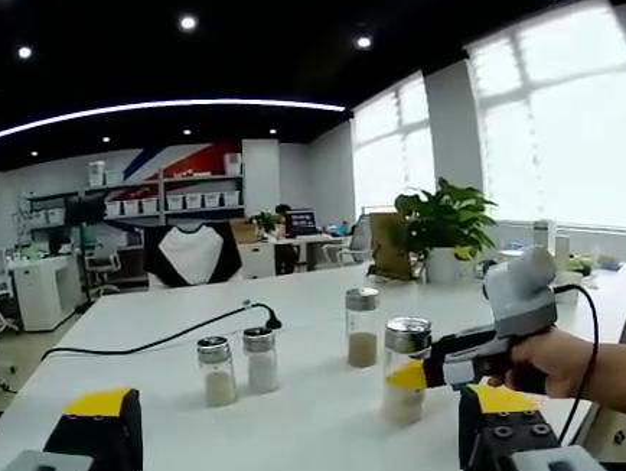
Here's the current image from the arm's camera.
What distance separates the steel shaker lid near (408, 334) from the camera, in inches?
Approx. 11.6 in.
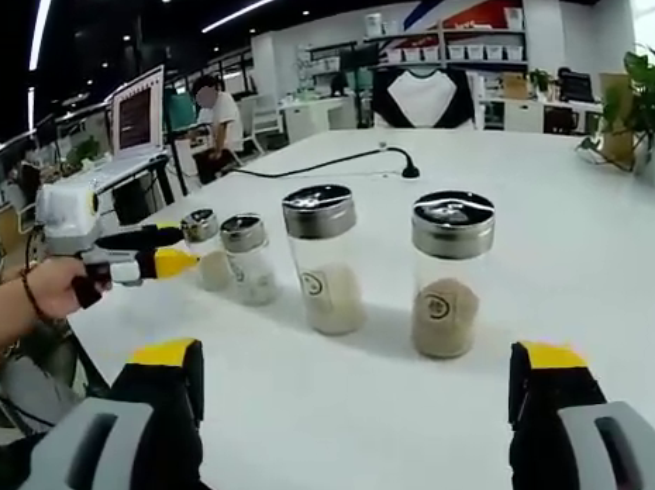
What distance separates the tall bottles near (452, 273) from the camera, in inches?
Approx. 6.6 in.
